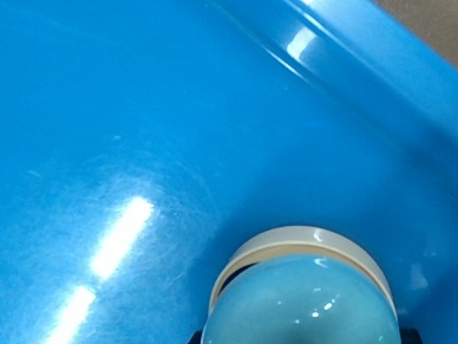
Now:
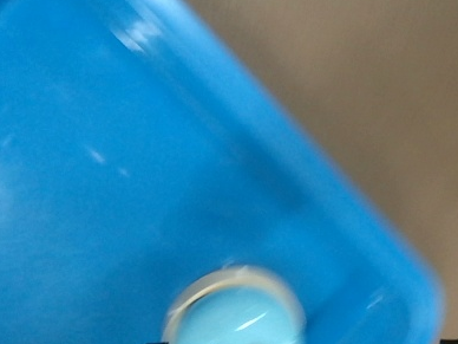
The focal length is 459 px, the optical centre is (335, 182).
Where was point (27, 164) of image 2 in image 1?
[3, 106]
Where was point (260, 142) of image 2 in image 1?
[270, 4]
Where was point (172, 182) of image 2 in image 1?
[183, 109]
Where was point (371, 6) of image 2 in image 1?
out of view
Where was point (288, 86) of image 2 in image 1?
out of view
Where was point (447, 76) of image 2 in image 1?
out of view
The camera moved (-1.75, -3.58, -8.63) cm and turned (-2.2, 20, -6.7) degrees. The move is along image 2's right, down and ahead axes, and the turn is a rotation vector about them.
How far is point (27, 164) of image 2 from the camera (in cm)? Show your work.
In image 1: (3, 106)
Lens distortion: small
Corrected for the turn = (3, 106) rotated by (2.2, -20, 6.7) degrees = (-328, -18)
Shift in x = -328 - 27 = -355 px
Pixels from centre = -328 - 335 = -663 px
Depth = (focal length · move right - pixels from centre · move ahead) / shift = (459 · (-1.75) - (-663) · (-8.63)) / (-355) = (-803.25 - 5721.69) / (-355) = -6524.94 / (-355) = 18.4 cm
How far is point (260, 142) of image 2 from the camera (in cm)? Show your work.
In image 1: (270, 4)
Lens distortion: small
Corrected for the turn = (270, 4) rotated by (2.2, -20, 6.7) degrees = (115, -56)
Shift in y = -56 - 142 = -198 px
Pixels from centre = -56 - 182 = -238 px
Depth = (focal length · move down - pixels from centre · move ahead) / shift = (459 · (-3.58) - (-238) · (-8.63)) / (-198) = (-1643.22 - 2053.94) / (-198) = -3697.16 / (-198) = 18.7 cm
